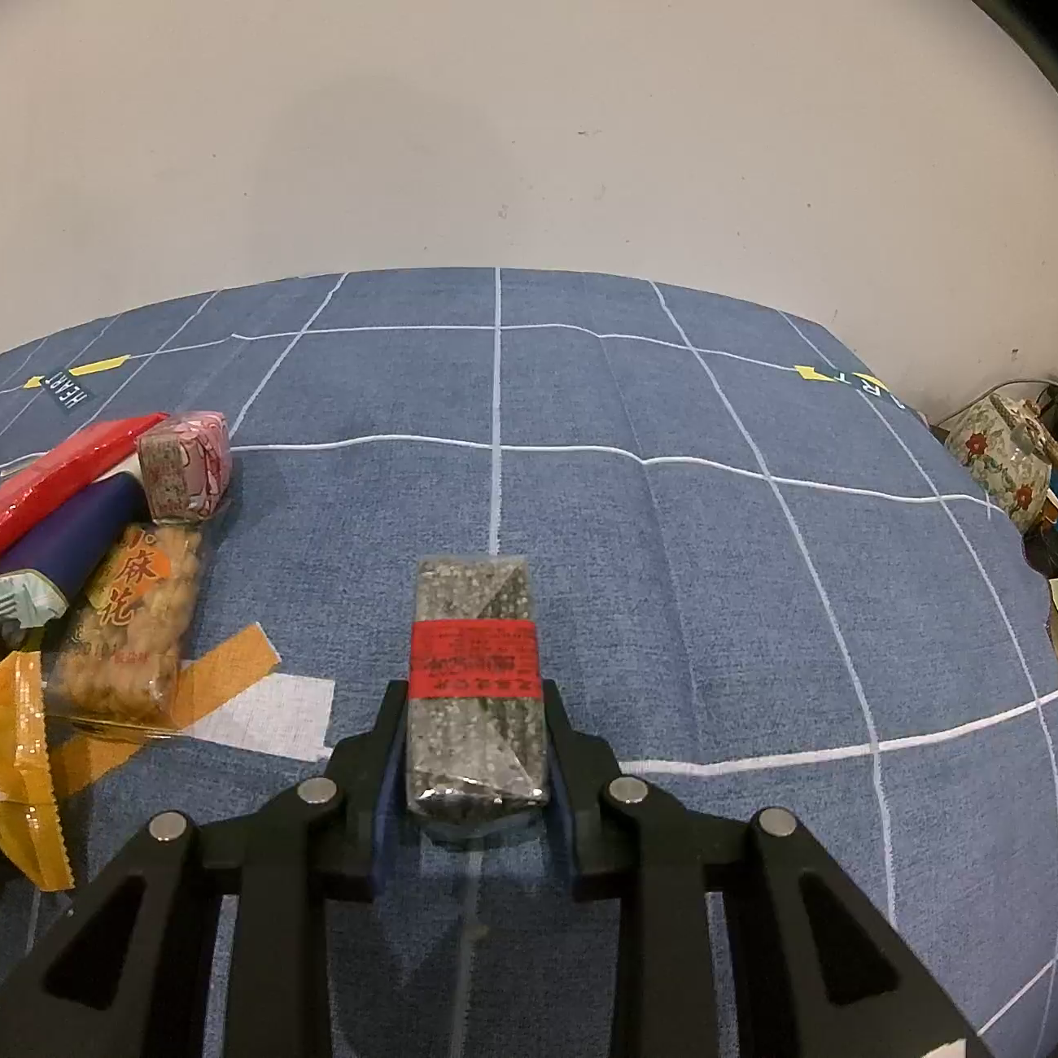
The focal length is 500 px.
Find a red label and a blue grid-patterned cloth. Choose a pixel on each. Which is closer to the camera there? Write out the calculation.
Red label: at (487, 655), depth ~ 10.0 cm
Blue grid-patterned cloth: at (781, 601), depth ~ 14.8 cm
Depths: 10.0 < 14.8
Closer: red label
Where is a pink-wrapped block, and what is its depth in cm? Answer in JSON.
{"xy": [184, 456], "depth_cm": 14.4}
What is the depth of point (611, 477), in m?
0.19
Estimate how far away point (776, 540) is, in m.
0.17
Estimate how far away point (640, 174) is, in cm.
28.5
